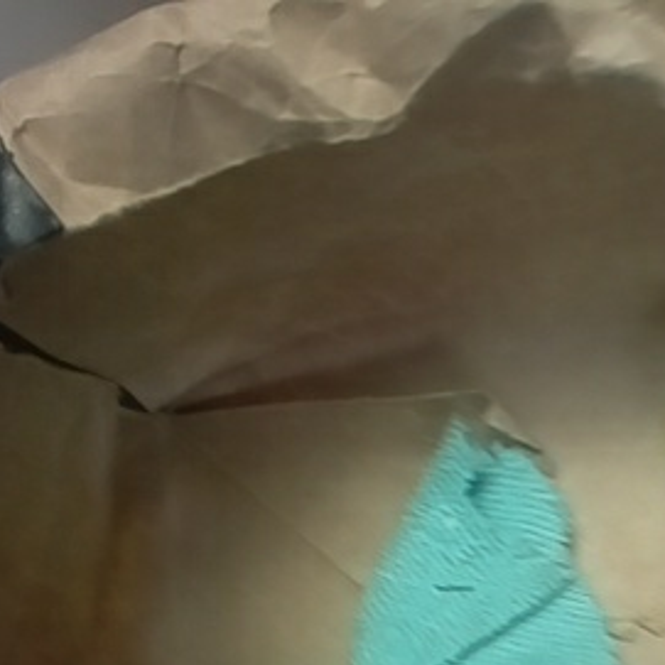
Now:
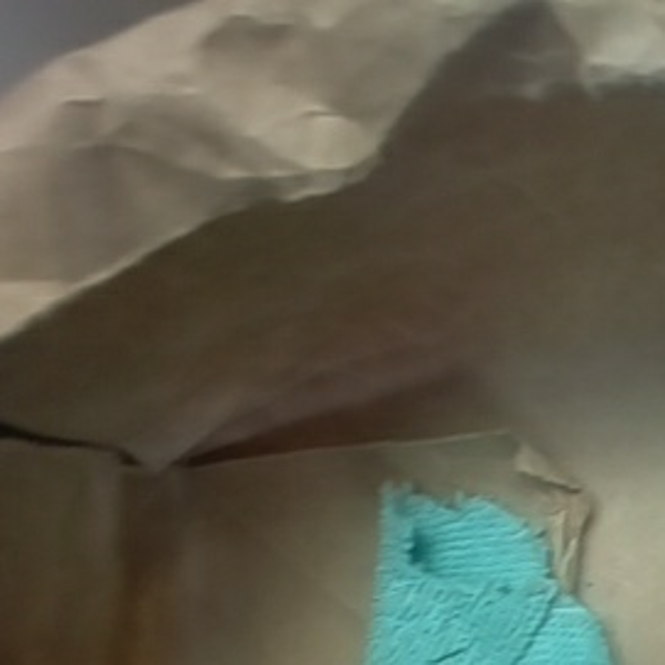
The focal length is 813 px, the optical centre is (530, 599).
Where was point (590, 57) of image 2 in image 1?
[578, 51]
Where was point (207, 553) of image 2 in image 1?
[189, 496]
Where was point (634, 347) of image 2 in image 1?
[593, 329]
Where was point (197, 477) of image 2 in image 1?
[185, 425]
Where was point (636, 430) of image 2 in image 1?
[591, 404]
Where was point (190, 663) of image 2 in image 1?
[166, 598]
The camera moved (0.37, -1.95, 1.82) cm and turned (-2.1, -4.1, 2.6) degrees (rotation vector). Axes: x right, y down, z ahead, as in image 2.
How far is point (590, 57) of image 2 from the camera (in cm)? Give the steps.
In image 1: (578, 51)
Lens distortion: too large to triangulate
Estimated depth ≈ 6.9 cm
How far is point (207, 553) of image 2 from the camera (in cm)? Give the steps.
In image 1: (189, 496)
Lens distortion: small
Corrected for the turn = (189, 496) rotated by (2.1, 4.1, -2.6) degrees = (249, 483)
Parallax in y = 483 - 553 = -70 px
Pixels from centre = 483 - 599 = -116 px
Depth = (focal length * move down - pixels from centre * move ahead) / parallax = (813 * (-1.95) - (-116) * 1.82) / (-70) = (-1585.35 - (-211.12)) / (-70) = -1374.23 / (-70) = 19.6 cm
